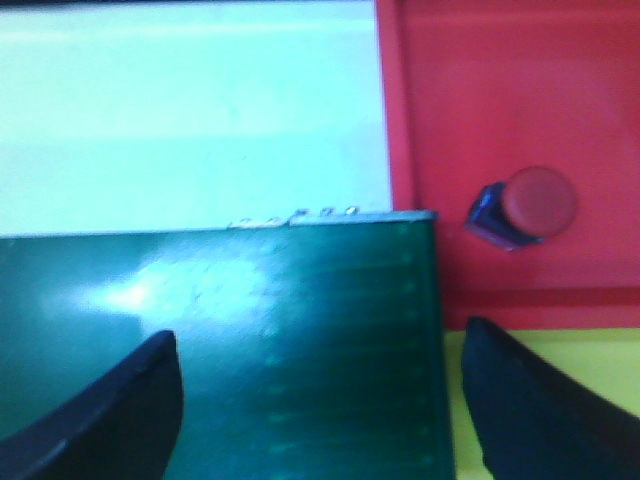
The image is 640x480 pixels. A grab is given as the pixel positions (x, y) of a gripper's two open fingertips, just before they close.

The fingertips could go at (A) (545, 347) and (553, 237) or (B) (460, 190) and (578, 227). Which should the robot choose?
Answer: B

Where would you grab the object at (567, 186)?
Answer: [[520, 142], [520, 278]]

